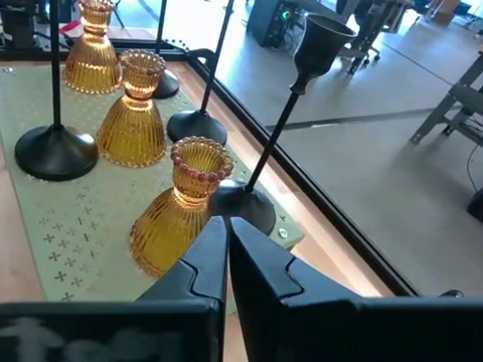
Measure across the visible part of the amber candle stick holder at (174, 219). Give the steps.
True span ≈ 10.3 cm
Opposite edges: (146, 271), (212, 141)
Apparent span = √((212 − 146)² + (271 − 141)²) = 146 px
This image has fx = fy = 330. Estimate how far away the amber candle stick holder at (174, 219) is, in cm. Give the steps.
Depth = focal length × true span / apparent span = 330 × 10.3 / 146 = 23.3 cm
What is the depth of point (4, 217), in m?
0.385
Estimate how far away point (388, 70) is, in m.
3.892
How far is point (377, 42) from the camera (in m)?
4.364
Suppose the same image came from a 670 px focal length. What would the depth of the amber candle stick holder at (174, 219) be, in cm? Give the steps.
Depth = focal length × true span / apparent span = 670 × 10.3 / 146 = 47.3 cm
